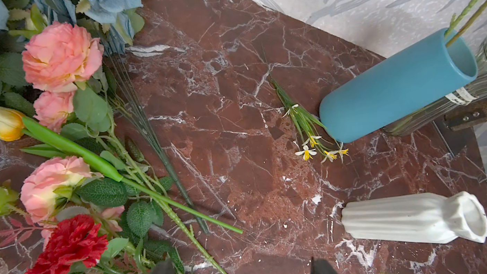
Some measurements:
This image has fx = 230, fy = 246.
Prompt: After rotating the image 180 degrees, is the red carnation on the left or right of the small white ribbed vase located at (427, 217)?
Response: right

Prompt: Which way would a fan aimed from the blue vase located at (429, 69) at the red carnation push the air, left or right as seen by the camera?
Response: left

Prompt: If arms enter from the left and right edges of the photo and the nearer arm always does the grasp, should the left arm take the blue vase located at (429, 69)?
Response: no

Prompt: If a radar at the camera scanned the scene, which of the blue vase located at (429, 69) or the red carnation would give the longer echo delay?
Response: the blue vase

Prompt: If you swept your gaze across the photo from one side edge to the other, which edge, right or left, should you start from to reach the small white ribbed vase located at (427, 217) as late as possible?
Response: left

